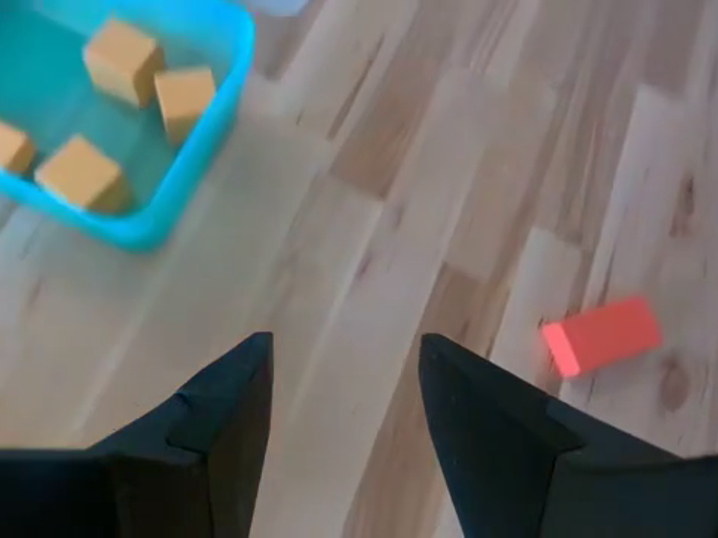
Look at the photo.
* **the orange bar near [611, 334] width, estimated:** 3.1 centimetres
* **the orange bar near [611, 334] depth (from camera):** 26.9 centimetres
